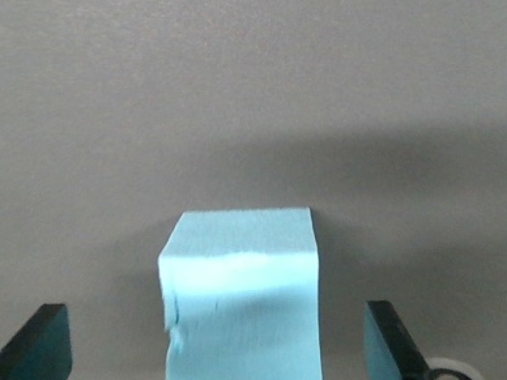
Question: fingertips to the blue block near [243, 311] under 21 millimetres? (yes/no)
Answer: Yes

